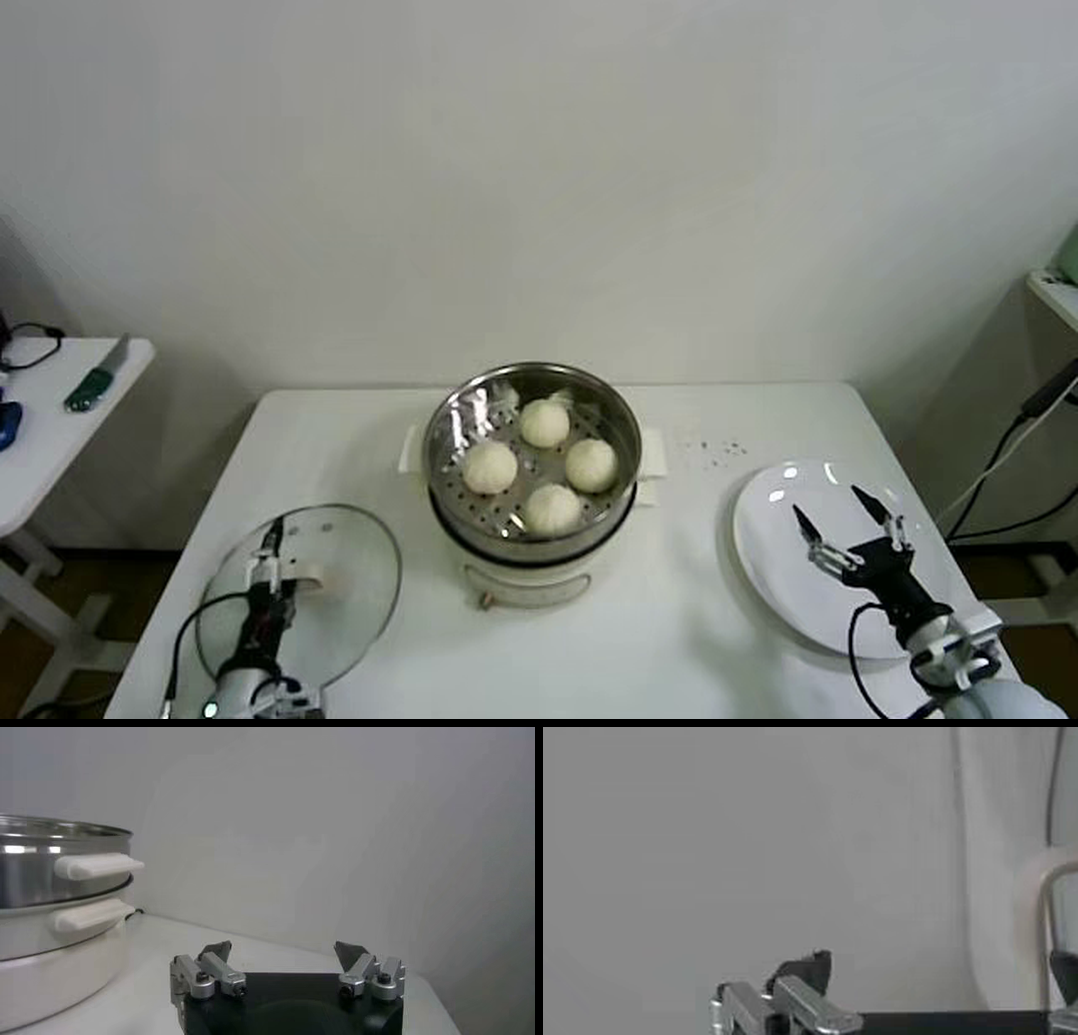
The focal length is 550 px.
the spot at (691, 1017) or the spot at (729, 752) in front: The spot at (729, 752).
Euclidean distance the spot at (854, 906) to the spot at (729, 752): 0.22 m.
the spot at (854, 906) depth estimate: 0.63 m.
